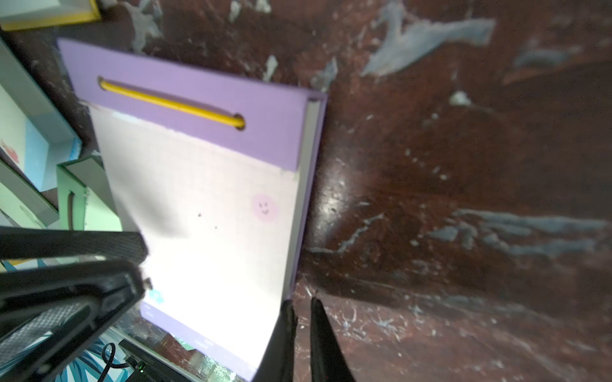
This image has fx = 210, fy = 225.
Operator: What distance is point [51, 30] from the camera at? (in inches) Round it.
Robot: It's about 4 in away.
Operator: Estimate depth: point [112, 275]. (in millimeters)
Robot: It's roughly 77 mm from the lens.
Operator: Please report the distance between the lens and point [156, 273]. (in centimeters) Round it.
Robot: The depth is 11 cm.
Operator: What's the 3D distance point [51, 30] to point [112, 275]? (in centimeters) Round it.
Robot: Roughly 12 cm in a straight line.
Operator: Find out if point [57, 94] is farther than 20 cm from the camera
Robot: No
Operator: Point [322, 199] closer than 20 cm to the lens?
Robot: Yes
